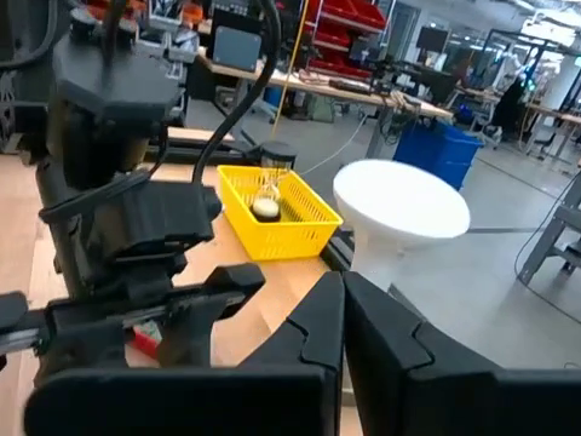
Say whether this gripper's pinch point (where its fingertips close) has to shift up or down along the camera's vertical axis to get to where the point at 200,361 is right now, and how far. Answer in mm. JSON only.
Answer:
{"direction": "down", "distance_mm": 66}

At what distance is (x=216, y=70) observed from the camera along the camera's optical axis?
201.7 centimetres

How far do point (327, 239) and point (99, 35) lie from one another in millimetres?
328

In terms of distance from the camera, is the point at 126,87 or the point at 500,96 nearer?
the point at 126,87

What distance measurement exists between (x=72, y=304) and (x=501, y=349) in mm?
2019

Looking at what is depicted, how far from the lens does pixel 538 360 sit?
178.3 centimetres

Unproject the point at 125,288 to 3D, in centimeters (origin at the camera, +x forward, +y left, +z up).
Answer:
(22.0, 9.2, -3.9)

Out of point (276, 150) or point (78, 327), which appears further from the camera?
point (276, 150)

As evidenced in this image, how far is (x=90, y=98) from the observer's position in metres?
0.177

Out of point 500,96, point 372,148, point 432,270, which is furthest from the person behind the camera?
point 500,96

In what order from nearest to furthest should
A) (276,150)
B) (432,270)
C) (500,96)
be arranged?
(276,150) → (432,270) → (500,96)

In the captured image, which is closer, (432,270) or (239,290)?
(239,290)

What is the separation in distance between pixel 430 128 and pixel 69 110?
314.8 cm

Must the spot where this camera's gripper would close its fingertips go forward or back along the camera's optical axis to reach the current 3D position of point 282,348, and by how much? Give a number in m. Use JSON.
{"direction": "back", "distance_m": 0.045}

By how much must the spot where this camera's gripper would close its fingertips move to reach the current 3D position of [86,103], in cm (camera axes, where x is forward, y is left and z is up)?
(6.9, 10.5, 7.0)

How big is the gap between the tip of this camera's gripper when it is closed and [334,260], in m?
0.364

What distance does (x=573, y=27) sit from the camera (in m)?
4.573

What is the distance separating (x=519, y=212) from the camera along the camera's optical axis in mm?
3583

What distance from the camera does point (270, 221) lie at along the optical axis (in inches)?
20.81

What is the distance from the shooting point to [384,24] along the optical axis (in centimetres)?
456.4

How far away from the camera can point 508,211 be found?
3.550m

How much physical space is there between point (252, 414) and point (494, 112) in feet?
19.333

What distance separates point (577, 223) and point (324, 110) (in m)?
3.091

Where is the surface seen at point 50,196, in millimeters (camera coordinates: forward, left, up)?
(244, 148, 13)

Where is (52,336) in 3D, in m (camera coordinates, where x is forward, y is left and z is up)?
(0.186, 0.111, -0.055)

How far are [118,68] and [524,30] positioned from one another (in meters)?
5.886

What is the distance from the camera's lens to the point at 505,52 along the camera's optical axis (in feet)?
15.566
